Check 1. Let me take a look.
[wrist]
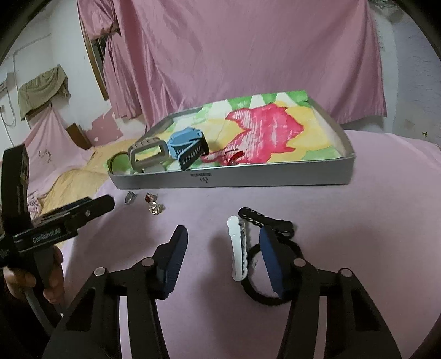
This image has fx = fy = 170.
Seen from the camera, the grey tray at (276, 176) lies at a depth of 16 centimeters.
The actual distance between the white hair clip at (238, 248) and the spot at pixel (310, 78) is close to 97 centimeters.
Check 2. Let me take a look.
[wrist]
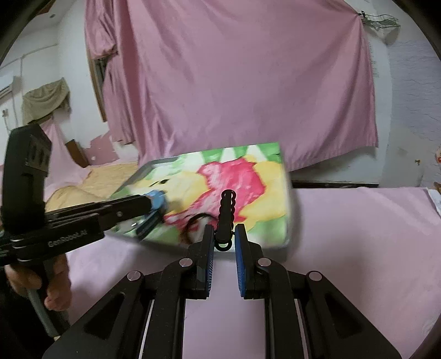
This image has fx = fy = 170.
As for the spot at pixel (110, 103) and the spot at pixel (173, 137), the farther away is the spot at pixel (110, 103).
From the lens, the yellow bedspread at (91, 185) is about 141 centimeters away.
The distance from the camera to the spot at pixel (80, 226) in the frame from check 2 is 8 centimeters.
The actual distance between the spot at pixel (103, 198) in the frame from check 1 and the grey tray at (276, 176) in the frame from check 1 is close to 18 centimeters.
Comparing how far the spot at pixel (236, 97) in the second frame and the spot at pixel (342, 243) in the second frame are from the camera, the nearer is the spot at pixel (342, 243) in the second frame.
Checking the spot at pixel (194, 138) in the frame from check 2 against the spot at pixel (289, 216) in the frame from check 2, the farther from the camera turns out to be the spot at pixel (194, 138) in the frame from check 2.
